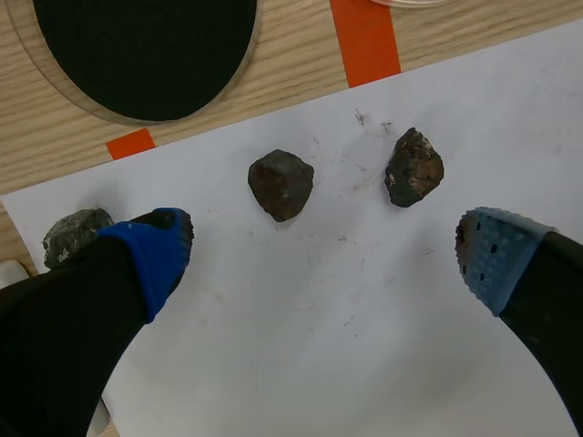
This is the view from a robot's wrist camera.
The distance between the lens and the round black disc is 135 millimetres.
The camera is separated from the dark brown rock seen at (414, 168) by 122 millimetres.
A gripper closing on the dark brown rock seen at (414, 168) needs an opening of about 22 millimetres.
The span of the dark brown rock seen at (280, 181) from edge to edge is 24 millimetres.
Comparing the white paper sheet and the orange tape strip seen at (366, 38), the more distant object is the white paper sheet.
